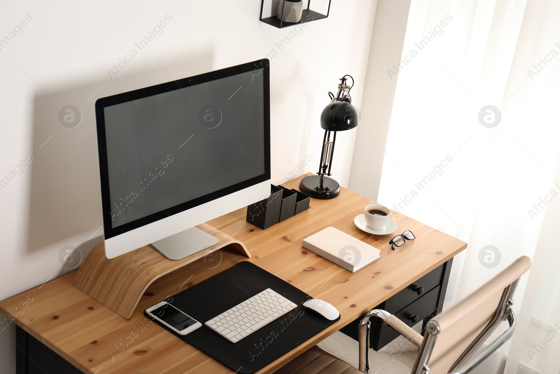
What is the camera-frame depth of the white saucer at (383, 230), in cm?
201.2
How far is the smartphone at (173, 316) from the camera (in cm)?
146.9
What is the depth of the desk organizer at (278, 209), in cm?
197.4
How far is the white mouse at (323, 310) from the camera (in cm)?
153.0
